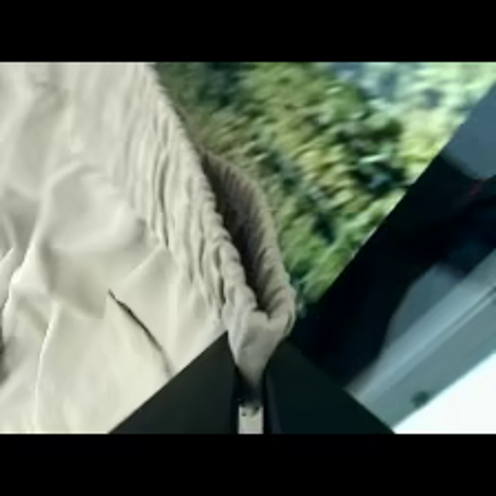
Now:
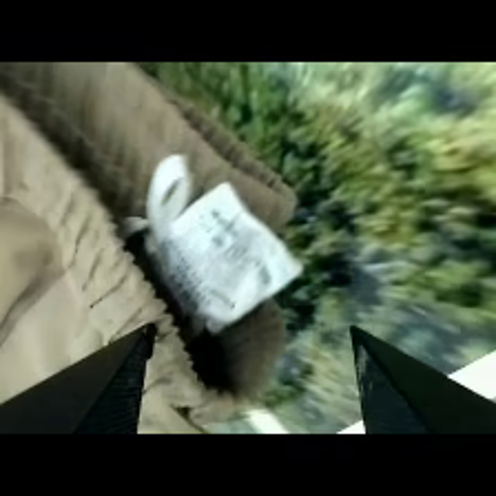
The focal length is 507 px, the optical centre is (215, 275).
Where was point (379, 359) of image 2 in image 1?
on the gripper
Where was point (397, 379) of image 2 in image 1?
on the gripper
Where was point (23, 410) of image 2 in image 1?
on the gripper
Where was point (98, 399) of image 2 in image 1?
on the gripper
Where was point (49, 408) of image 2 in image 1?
on the gripper
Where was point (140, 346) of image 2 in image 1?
on the gripper
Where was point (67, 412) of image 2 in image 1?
on the gripper
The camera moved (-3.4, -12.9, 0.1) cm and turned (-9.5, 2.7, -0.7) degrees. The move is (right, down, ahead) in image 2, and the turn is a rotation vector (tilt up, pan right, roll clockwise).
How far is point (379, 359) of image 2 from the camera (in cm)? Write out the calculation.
Match in image 1: it moves with the camera, so can't triangulate
Estimated depth ≈ 15.1 cm
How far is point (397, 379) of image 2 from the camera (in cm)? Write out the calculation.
Match in image 1: it moves with the camera, so can't triangulate
Estimated depth ≈ 13.8 cm
